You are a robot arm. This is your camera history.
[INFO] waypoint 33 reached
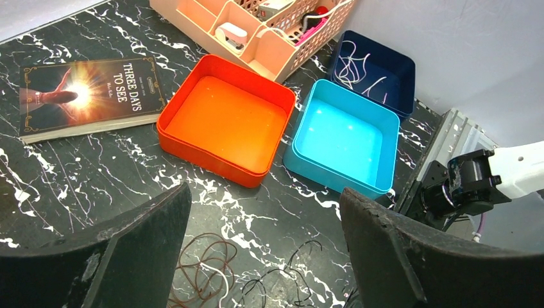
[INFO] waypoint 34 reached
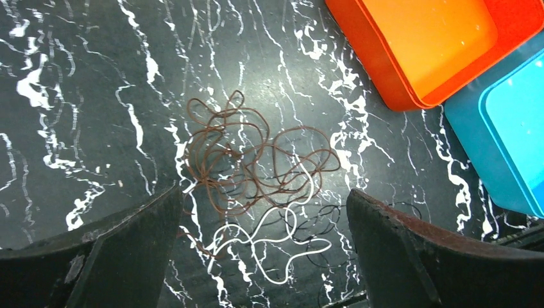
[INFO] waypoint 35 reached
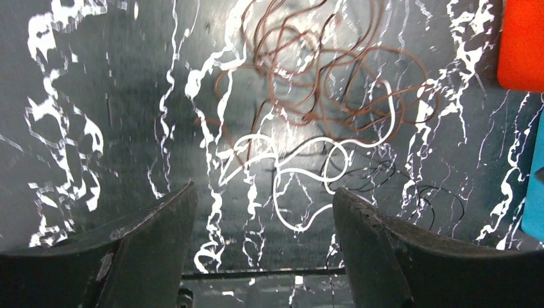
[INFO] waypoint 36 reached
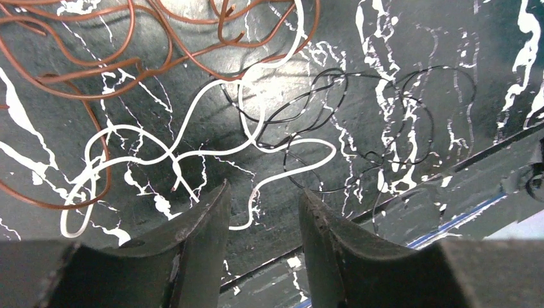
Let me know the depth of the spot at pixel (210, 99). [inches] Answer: about 6.3 inches
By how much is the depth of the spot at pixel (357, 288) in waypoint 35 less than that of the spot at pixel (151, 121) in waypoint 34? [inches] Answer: 8.2 inches
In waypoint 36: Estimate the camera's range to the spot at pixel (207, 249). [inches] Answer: about 3.4 inches
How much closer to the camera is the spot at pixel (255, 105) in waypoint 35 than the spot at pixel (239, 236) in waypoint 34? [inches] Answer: 4.0 inches
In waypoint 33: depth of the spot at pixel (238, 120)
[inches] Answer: about 20.1 inches
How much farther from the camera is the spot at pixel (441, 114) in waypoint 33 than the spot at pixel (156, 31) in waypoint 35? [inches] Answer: 19.8 inches
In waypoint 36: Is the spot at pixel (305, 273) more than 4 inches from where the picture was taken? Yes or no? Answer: yes
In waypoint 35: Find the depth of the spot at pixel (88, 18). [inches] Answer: about 7.6 inches
